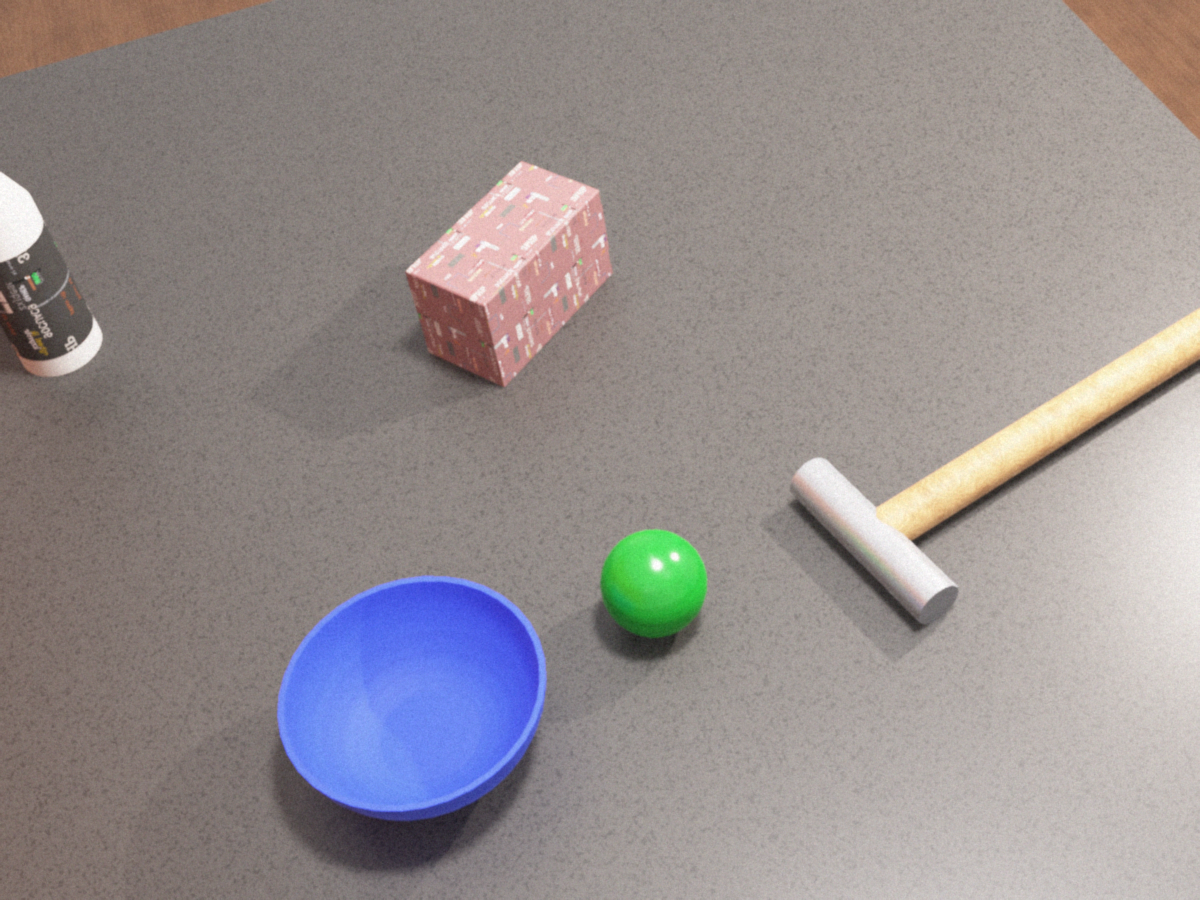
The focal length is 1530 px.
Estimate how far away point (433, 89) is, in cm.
117.1
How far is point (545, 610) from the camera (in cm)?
84.4
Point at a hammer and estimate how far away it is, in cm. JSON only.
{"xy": [979, 472], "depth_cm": 83.9}
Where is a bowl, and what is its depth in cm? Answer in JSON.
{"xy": [413, 698], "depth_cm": 81.2}
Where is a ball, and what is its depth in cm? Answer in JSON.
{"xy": [653, 583], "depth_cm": 78.4}
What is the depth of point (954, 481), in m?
0.836
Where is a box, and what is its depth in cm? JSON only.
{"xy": [511, 272], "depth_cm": 91.9}
